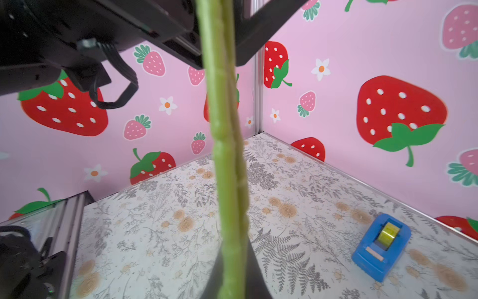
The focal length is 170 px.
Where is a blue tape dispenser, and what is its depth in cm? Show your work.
Pixel: (379, 250)
Edge pixels: (365, 272), (398, 220)
Size in pixels = √((398 − 365)² + (272 − 220)²) = 62 px
Real size ≈ 12.3 cm
Depth = focal length × real size / size in pixels = 170 × 12.3 / 62 = 33.7 cm
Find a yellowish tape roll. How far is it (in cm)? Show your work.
Pixel: (389, 233)
Edge pixels: (381, 244), (394, 225)
Size in pixels = √((394 − 381)² + (244 − 225)²) = 23 px
Real size ≈ 4.2 cm
Depth = focal length × real size / size in pixels = 170 × 4.2 / 23 = 31.0 cm
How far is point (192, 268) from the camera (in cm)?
34.3
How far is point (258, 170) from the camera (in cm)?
58.9
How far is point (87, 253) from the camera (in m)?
0.383
